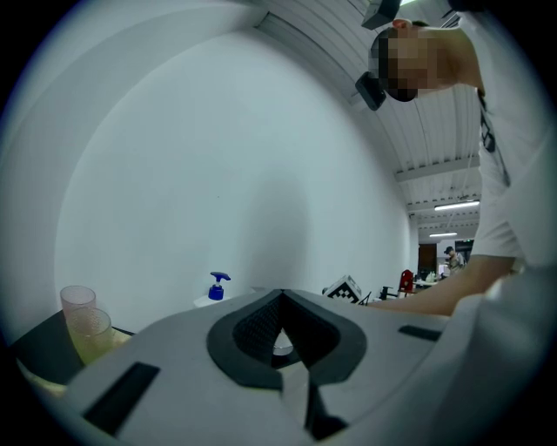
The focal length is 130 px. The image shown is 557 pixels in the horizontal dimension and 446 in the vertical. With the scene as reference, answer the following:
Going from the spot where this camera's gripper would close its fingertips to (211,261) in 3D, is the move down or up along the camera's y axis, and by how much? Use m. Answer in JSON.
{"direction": "down", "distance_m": 0.041}

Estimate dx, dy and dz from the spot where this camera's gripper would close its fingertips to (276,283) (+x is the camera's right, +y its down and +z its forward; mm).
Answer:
(-20, 136, 282)

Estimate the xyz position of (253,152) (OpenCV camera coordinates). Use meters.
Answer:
(-0.083, -0.224, 0.380)

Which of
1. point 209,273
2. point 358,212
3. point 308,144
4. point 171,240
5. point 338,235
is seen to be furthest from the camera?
point 358,212

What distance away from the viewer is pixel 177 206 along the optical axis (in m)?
0.26

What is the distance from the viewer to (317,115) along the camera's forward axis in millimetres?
611

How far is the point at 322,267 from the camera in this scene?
51.3 centimetres

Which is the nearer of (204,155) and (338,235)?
(204,155)

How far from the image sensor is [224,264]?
1.027ft

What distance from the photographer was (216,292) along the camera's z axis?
0.24 m

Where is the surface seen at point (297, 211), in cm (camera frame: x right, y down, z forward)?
(6.1, -4.4, 45.9)

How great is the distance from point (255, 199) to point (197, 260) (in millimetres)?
225

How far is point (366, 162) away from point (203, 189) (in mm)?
1254

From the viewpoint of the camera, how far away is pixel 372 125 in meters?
1.34

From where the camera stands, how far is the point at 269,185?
404 millimetres

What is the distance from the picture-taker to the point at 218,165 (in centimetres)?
31.9

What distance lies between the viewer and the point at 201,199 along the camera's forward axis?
292 mm

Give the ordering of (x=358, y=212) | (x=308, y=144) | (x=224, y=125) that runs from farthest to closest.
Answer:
1. (x=358, y=212)
2. (x=308, y=144)
3. (x=224, y=125)

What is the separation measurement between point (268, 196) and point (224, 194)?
0.431 ft

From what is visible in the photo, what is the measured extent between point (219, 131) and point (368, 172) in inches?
44.92

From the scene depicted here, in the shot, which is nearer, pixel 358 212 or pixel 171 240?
pixel 171 240

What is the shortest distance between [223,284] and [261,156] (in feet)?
1.30

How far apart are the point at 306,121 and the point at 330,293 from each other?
28.39 inches

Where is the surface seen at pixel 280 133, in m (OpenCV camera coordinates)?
(0.002, -0.348, 0.448)

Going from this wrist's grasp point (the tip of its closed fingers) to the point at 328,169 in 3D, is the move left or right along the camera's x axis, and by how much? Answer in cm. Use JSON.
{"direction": "right", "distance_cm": 23.1}

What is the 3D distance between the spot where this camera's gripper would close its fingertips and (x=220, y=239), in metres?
0.26

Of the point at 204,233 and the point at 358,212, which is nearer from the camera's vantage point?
the point at 204,233
